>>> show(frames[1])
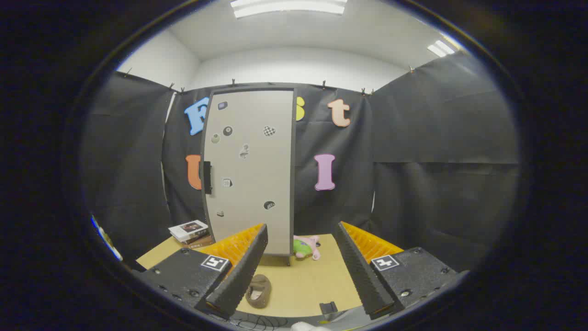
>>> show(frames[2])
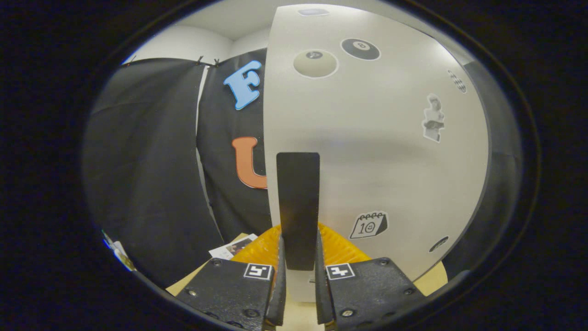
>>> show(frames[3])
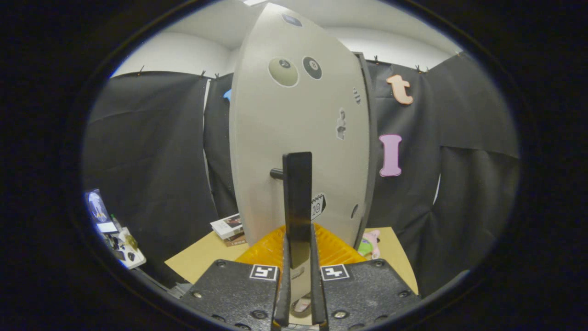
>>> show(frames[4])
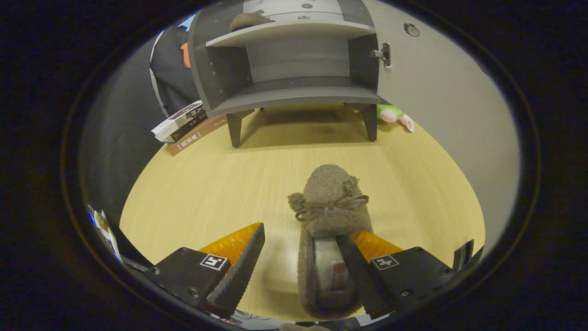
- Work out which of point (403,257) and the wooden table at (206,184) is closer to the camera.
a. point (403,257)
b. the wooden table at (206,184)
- a
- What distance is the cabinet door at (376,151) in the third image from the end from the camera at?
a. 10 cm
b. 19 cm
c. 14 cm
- c
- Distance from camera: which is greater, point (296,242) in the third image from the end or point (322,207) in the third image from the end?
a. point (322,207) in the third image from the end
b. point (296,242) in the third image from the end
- a
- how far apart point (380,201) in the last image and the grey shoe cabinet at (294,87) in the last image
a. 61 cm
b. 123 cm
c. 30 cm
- c
